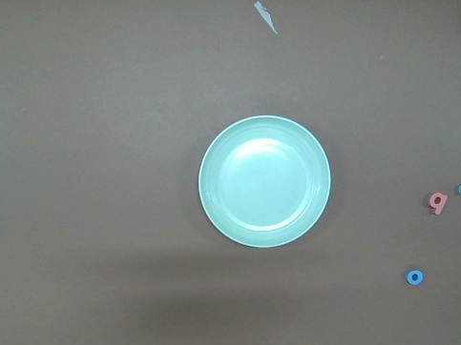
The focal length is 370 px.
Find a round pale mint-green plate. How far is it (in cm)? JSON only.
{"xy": [264, 180], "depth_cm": 57.2}
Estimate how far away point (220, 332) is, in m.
0.614
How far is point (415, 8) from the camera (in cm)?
53.9
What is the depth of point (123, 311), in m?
0.611
